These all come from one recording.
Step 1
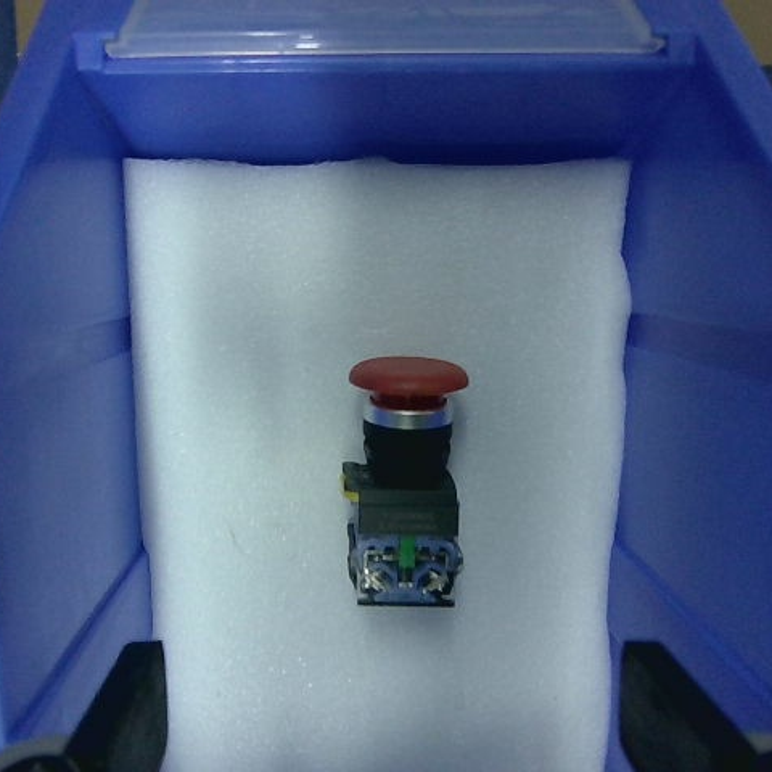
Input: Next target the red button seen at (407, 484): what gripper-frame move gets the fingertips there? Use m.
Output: right by 0.009 meters, up by 0.017 meters and forward by 0.084 meters
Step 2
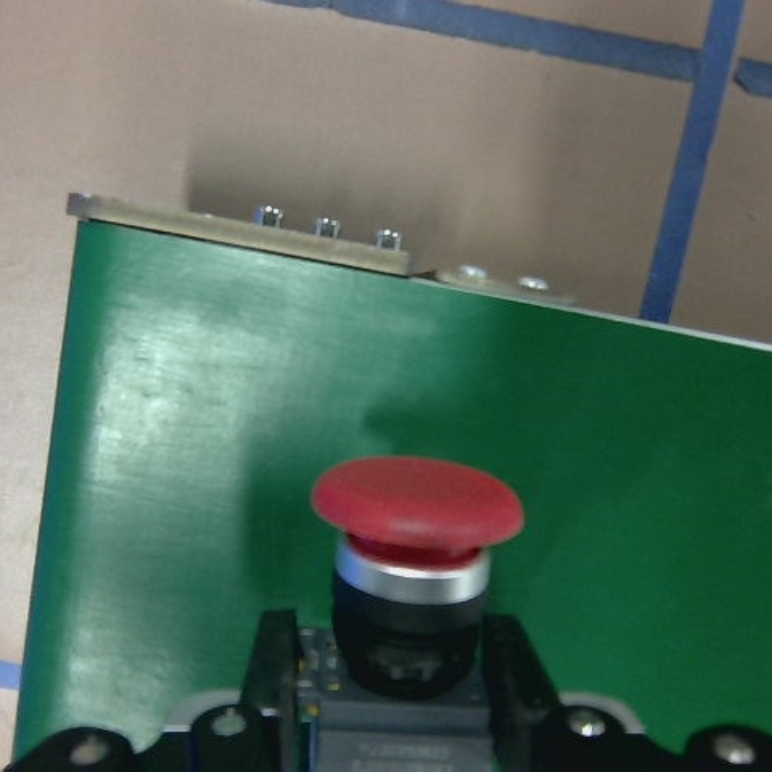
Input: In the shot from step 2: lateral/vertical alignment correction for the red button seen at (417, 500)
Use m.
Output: right by 0.002 meters and up by 0.037 meters
